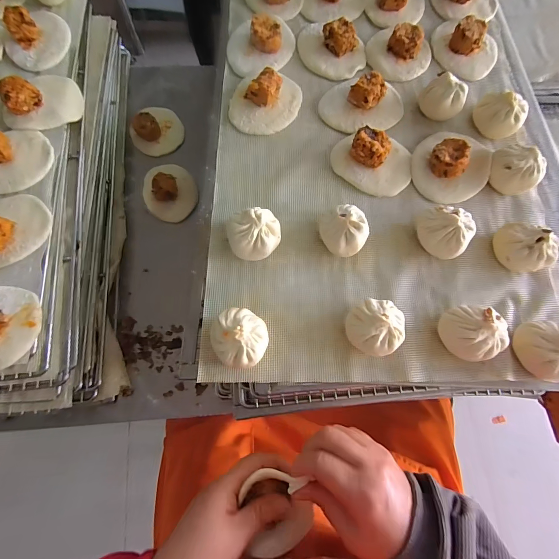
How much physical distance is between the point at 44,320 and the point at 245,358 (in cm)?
24.3

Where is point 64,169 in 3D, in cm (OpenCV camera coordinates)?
(-27.9, -14.3, 41.0)

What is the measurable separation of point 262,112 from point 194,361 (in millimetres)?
308

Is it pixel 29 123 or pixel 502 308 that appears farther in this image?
pixel 29 123

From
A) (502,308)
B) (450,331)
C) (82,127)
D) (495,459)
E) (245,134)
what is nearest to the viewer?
(450,331)

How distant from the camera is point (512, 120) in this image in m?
0.375

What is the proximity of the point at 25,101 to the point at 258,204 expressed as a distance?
32.6 centimetres

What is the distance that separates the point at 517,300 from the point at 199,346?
339 millimetres

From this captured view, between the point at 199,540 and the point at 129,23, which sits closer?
the point at 199,540

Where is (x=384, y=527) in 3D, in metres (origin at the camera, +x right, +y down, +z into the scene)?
(0.078, 0.183, 0.233)

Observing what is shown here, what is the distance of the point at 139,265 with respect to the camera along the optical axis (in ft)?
1.573

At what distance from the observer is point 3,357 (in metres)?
0.332

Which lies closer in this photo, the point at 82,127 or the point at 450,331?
the point at 450,331

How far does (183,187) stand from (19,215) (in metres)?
0.217

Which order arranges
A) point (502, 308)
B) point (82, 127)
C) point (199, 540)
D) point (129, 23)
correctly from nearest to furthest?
point (199, 540) < point (502, 308) < point (82, 127) < point (129, 23)

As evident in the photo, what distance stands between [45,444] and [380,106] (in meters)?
1.562

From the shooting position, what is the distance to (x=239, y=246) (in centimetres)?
31.6

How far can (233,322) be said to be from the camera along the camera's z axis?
286 mm

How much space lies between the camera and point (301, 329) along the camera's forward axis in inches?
12.78

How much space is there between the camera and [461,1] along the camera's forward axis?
456 millimetres

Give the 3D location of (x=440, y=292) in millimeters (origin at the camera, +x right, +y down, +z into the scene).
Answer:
(173, 14, 338)

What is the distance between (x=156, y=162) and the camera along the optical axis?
1.777ft

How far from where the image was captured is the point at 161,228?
0.502 meters
